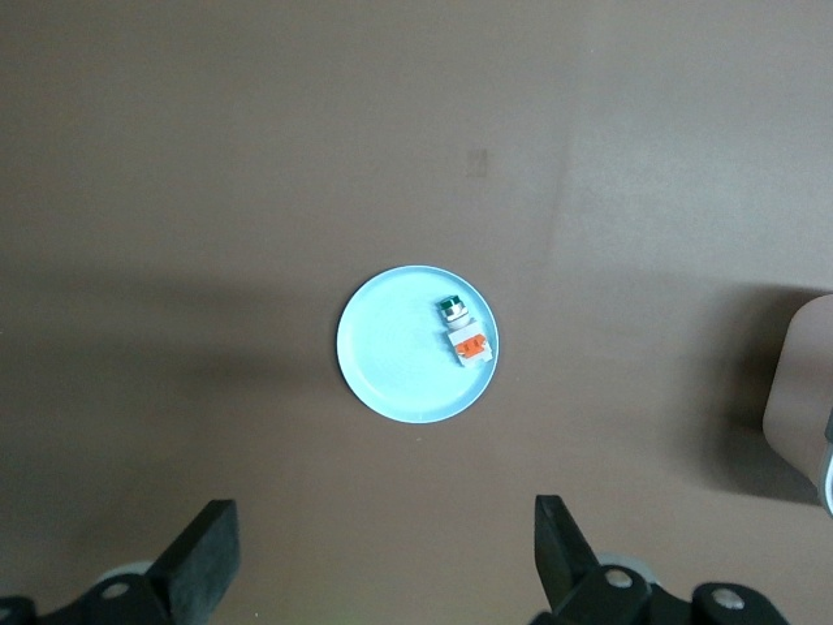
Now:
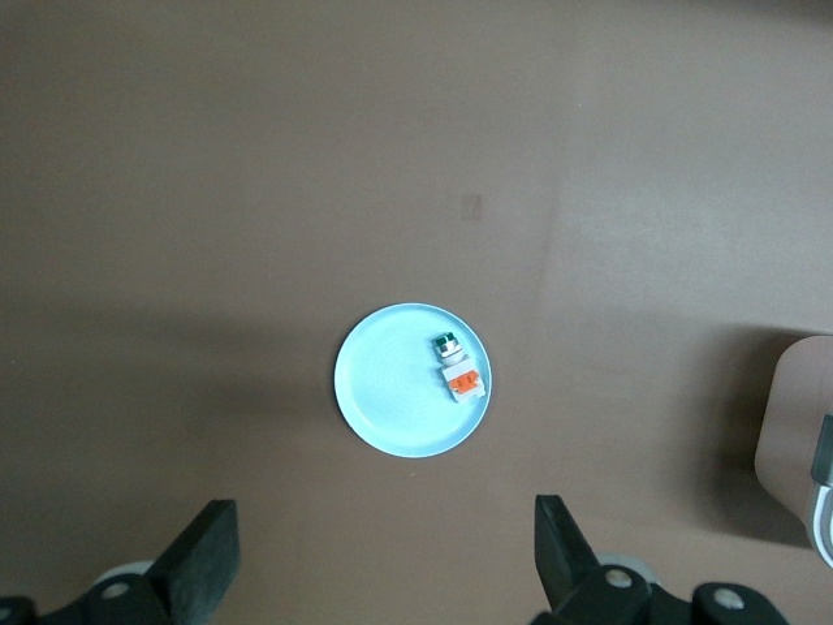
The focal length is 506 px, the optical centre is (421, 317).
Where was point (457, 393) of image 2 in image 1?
[463, 358]
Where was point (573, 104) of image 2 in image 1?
[585, 51]
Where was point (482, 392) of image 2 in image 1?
[489, 356]
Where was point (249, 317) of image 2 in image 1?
[246, 281]
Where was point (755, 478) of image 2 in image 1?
[763, 437]
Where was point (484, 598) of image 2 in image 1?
[491, 559]
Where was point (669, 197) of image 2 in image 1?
[684, 150]
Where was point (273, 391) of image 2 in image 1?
[274, 358]
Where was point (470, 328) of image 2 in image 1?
[476, 291]
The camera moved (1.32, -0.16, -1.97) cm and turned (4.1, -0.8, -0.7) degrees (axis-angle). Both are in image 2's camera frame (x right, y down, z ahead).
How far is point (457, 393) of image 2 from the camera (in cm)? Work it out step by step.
In image 1: (463, 358)
Lens distortion: small
With the camera's turn undone = (463, 358) rotated by (-4.1, 0.8, 0.7) degrees = (470, 395)
Disparity in x = 470 - 457 = 13 px
Pixels from centre = 470 - 421 = 49 px
Depth = (focal length * move right - pixels from centre * move ahead) / disparity = (506 * 1.32 - 49 * (-1.97)) / 13 = (667.92 - (-96.53)) / 13 = 764.45 / 13 = 58.8 cm
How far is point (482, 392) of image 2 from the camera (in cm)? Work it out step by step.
In image 1: (489, 356)
Lens distortion: small
With the camera's turn undone = (489, 356) rotated by (-4.1, 0.8, 0.7) degrees = (496, 394)
Disparity in x = 496 - 482 = 14 px
Pixels from centre = 496 - 421 = 75 px
Depth = (focal length * move right - pixels from centre * move ahead) / disparity = (506 * 1.32 - 75 * (-1.97)) / 14 = (667.92 - (-147.75)) / 14 = 815.67 / 14 = 58.3 cm
